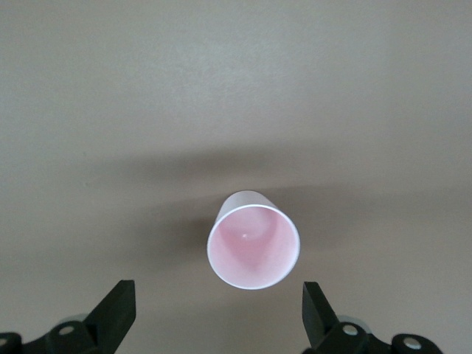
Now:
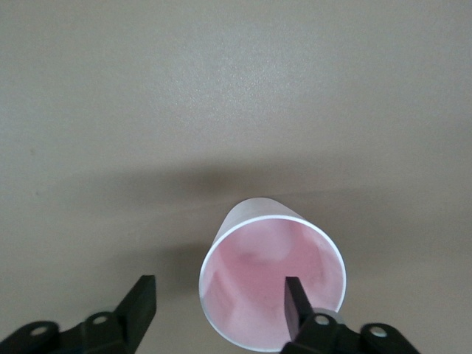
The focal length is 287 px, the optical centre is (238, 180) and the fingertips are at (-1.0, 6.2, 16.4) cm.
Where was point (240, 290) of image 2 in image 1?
[231, 253]
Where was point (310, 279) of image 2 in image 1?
[279, 249]
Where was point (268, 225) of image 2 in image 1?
[253, 210]
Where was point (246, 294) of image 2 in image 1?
[237, 257]
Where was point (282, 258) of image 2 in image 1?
[262, 234]
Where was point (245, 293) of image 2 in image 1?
[235, 255]
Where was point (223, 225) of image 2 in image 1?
[222, 209]
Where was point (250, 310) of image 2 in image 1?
[239, 266]
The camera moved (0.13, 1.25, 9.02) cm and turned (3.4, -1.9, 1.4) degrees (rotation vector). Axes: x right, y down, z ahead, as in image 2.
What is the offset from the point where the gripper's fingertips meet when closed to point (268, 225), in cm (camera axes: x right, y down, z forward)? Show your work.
Same point in image 1: (253, 210)
Lens distortion: small
Corrected for the turn = (253, 210) rotated by (-3.4, 1.9, -1.4) degrees = (264, 227)
Shift in x = 264 − 268 = -4 px, too small to triangulate
Depth ≈ 22.1 cm
Right of the camera = (x − centre x) × depth / focal length = (268 − 238) × 22.1 / 287 = 2.3 cm
Down from the camera = (y − centre y) × depth / focal length = (225 − 180) × 22.1 / 287 = 3.5 cm
Offset = (right, down, depth) − fingertips = (2.3, 3.5, 22.1) − (-1.0, 6.2, 16.4) = (3.3, -2.7, 5.7) cm
Would the fingertips close on that exact spot? no
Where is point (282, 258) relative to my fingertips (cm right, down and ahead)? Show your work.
Same point in image 1: (262, 234)
Lens distortion: small
Corrected for the turn = (262, 234) rotated by (-3.4, 1.9, -1.4) degrees = (274, 251)
Shift in x = 274 − 282 = -8 px, too small to triangulate
Depth ≈ 22.3 cm
Right of the camera = (x − centre x) × depth / focal length = (282 − 238) × 22.3 / 287 = 3.4 cm
Down from the camera = (y − centre y) × depth / focal length = (258 − 180) × 22.3 / 287 = 6.1 cm
Offset = (right, down, depth) − fingertips = (3.4, 6.1, 22.3) − (-1.0, 6.2, 16.4) = (4.4, -0.1, 5.9) cm
Would the fingertips close on that exact spot? no
